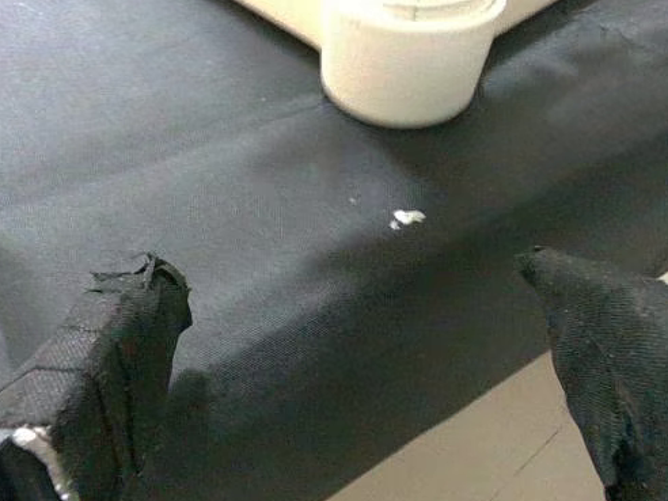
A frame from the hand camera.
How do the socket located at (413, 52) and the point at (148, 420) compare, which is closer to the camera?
point at (148, 420)
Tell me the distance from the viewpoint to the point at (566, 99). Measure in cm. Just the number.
20.5
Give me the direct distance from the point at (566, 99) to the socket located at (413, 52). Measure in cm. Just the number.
7.1
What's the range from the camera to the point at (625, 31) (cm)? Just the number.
23.5
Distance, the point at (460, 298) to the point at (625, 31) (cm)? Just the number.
15.2
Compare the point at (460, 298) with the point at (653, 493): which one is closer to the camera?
point at (653, 493)
